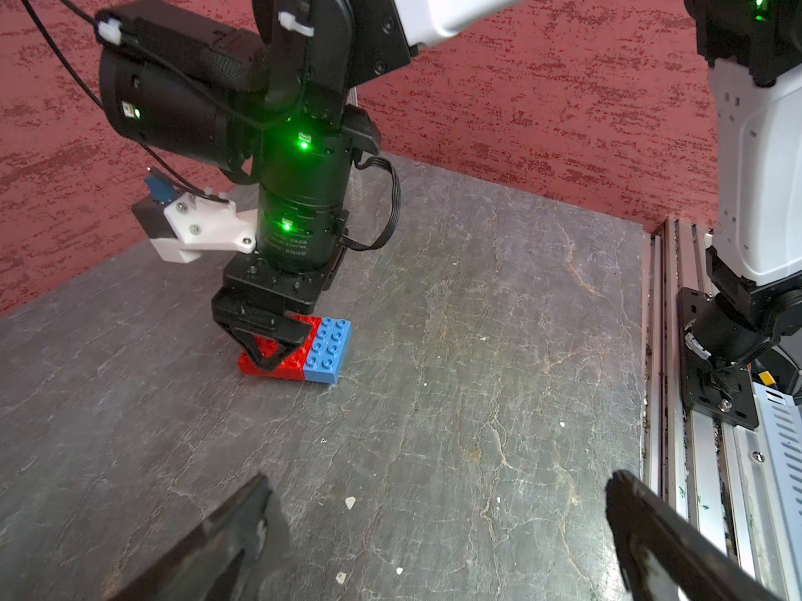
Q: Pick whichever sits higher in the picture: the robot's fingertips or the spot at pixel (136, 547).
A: the robot's fingertips
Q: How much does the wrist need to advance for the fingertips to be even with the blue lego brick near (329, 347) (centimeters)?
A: 23.2
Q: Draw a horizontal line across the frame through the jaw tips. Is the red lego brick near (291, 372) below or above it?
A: above
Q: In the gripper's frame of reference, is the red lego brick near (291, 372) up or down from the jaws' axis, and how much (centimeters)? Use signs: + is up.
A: -13.0
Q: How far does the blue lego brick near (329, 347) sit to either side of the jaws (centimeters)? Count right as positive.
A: -11.6
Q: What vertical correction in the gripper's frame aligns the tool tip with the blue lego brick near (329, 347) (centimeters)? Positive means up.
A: -11.6
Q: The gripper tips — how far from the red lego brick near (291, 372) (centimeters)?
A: 29.0
